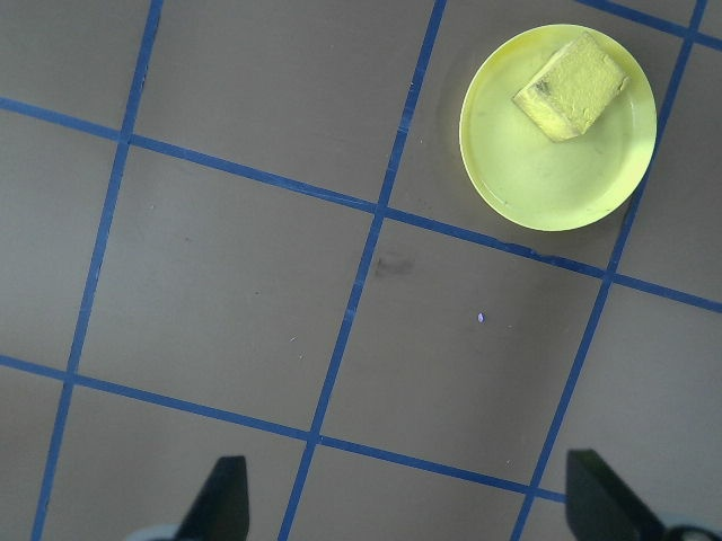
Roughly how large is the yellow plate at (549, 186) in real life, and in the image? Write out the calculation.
Real span ~ 17.8 cm
Edges: (485, 200), (630, 55)
Span in pixels = sqrt((630 - 485)**2 + (200 - 55)**2) = 205 px
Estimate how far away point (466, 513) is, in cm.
55.7
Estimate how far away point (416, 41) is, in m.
0.483
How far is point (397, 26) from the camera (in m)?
0.480
